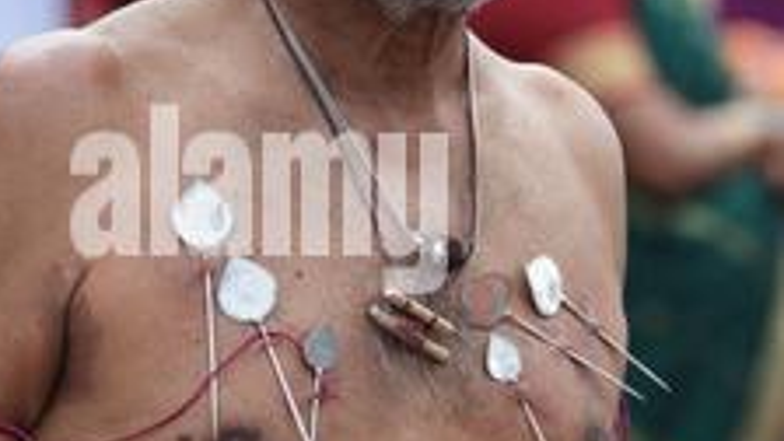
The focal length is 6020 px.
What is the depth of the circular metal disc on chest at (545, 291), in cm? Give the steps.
Endpoints: (538, 256), (553, 318)
True size: about 5.1 cm
Size in the image = sqrt((553 - 538)^2 + (318 - 256)^2) = 64 px
Depth = focal length * true size / size in the image = 6020 * 5.1 / 64 = 479.7 cm
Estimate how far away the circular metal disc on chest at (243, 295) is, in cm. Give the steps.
Endpoints: (246, 257), (246, 325)
True size: about 5.0 cm
Size in the image = 325 - 257 = 68 px
Depth = focal length * true size / size in the image = 6020 * 5.0 / 68 = 442.6 cm
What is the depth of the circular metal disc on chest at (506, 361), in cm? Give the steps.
Endpoints: (502, 333), (502, 384)
True size: about 4.0 cm
Size in the image = 384 - 333 = 51 px
Depth = focal length * true size / size in the image = 6020 * 4.0 / 51 = 472.2 cm
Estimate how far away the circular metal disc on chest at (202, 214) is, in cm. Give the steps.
Endpoints: (202, 180), (202, 256)
True size: about 5.7 cm
Size in the image = 256 - 180 = 76 px
Depth = focal length * true size / size in the image = 6020 * 5.7 / 76 = 451.5 cm
